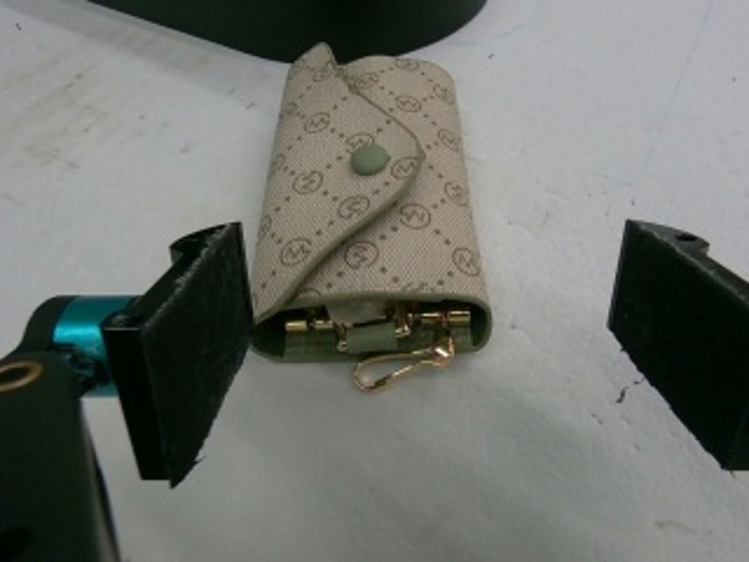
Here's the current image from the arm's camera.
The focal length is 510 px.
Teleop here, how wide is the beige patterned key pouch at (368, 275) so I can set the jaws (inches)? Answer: 2.3 inches
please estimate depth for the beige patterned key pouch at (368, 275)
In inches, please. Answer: 4.8 inches
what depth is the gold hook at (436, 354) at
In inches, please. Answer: 5.2 inches
